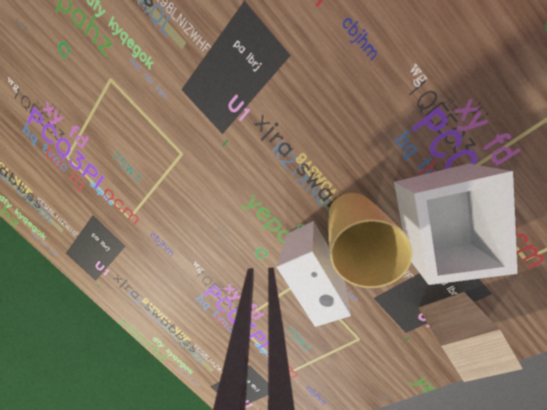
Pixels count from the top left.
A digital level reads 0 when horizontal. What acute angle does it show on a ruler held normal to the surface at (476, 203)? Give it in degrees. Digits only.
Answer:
0
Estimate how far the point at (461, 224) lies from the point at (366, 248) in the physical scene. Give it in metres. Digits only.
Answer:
0.094
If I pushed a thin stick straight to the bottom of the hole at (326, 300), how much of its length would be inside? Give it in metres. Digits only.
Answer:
0.009
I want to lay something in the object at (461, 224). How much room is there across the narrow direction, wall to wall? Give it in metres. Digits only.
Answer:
0.047
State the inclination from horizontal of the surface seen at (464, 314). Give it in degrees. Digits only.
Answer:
90
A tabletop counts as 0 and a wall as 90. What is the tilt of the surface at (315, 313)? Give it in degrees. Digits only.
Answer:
0
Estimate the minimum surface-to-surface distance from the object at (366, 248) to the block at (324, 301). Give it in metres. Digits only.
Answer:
0.013
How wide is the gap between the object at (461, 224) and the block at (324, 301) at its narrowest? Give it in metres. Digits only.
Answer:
0.069
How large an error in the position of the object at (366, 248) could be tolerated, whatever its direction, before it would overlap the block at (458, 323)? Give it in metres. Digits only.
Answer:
0.111
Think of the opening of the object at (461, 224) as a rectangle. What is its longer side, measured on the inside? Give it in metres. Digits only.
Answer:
0.069
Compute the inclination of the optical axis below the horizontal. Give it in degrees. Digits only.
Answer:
69
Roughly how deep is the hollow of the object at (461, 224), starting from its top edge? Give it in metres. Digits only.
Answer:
0.039
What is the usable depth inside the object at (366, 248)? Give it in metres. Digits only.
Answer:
0.080
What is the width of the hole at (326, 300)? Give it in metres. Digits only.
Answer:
0.013
